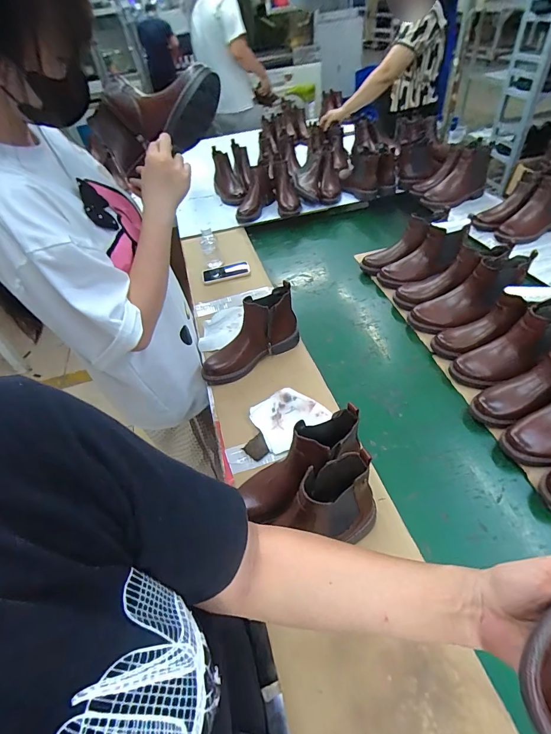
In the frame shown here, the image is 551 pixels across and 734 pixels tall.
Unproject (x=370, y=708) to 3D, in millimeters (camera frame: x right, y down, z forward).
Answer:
(114, 412, 437)

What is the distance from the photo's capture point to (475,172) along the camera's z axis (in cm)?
127.7

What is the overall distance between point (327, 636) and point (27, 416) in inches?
19.08

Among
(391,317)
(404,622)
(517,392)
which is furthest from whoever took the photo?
(391,317)

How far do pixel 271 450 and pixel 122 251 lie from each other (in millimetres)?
449

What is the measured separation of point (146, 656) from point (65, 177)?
67.5 centimetres

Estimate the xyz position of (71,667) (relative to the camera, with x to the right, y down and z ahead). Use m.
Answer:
(-0.104, 0.153, 0.185)

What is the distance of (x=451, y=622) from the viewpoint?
12.06 inches

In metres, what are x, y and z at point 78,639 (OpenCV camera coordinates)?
(-0.102, 0.142, 0.189)

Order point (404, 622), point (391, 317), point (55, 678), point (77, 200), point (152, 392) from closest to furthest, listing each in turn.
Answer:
1. point (55, 678)
2. point (404, 622)
3. point (77, 200)
4. point (152, 392)
5. point (391, 317)

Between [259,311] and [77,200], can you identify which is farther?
[259,311]

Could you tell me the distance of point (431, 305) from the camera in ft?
3.042

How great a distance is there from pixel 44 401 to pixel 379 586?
31.0 cm

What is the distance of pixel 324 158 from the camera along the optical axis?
1374mm

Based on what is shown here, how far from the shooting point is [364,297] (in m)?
1.050

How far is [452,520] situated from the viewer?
614mm

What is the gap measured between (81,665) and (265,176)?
1.635 m

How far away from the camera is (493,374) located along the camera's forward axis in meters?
0.766

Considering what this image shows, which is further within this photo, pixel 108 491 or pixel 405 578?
pixel 405 578

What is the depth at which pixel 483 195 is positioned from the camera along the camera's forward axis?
133.9 centimetres

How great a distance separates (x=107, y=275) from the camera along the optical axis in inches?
23.44

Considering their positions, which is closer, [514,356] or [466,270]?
[514,356]

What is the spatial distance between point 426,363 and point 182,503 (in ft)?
2.420
